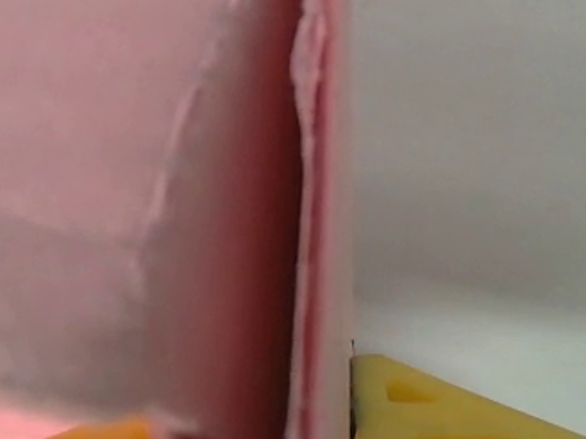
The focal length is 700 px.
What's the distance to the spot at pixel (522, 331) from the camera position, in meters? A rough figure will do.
It's 0.15 meters away.
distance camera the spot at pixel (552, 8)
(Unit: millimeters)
Somewhere near 155 millimeters.
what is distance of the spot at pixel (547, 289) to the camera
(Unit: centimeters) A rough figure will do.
It's about 15 centimeters away.
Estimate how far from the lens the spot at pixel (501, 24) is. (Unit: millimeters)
It's about 158 millimeters away.
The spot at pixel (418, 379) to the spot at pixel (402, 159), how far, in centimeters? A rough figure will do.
That's roughly 9 centimeters.
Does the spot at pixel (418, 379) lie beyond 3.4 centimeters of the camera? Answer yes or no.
Yes
